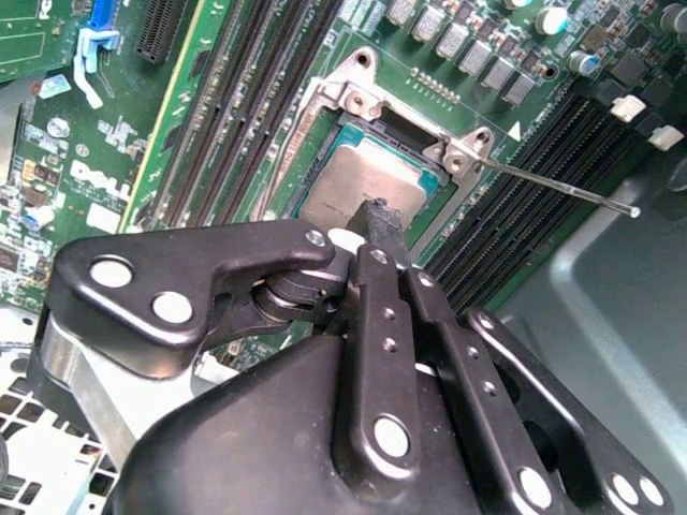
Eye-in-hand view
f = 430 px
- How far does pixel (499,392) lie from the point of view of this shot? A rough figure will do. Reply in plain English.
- The distance between the lens and pixel (499,392) is 3 in.
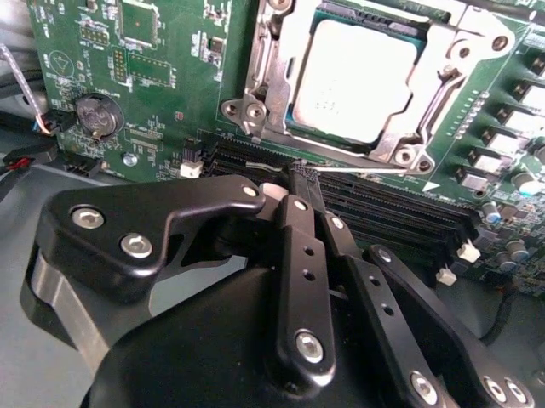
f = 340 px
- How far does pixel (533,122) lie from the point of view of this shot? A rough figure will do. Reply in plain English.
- The distance between the lens and pixel (533,122) is 5 in.
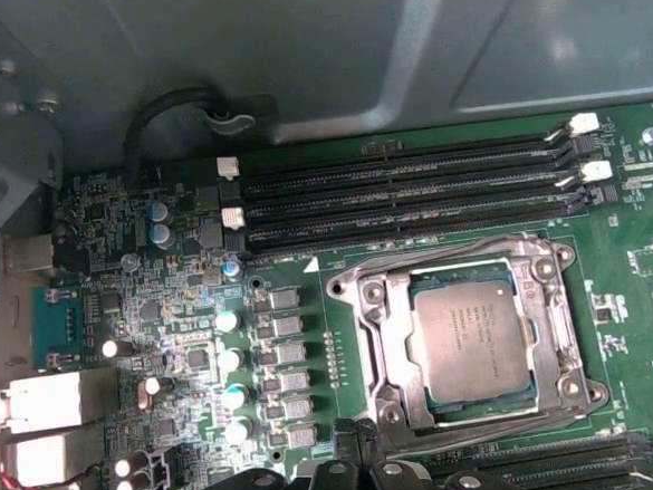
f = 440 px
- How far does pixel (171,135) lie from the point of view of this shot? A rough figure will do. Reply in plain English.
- The distance between the lens and pixel (171,135) is 7 in.
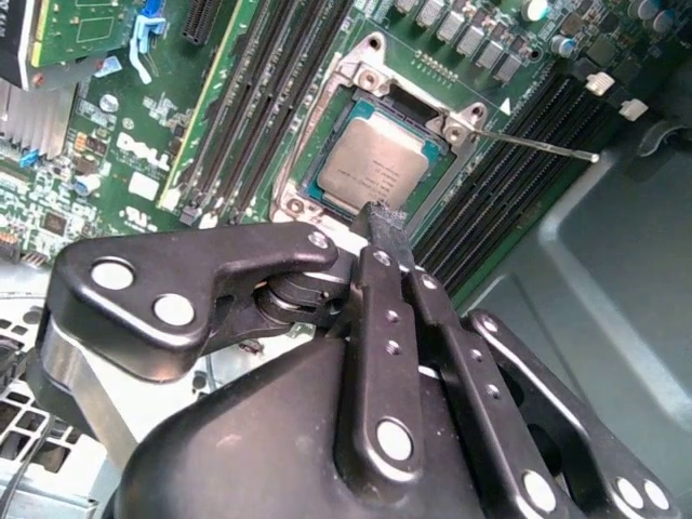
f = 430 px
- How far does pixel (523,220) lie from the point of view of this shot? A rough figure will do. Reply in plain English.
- The distance between the lens and pixel (523,220) is 9 in.
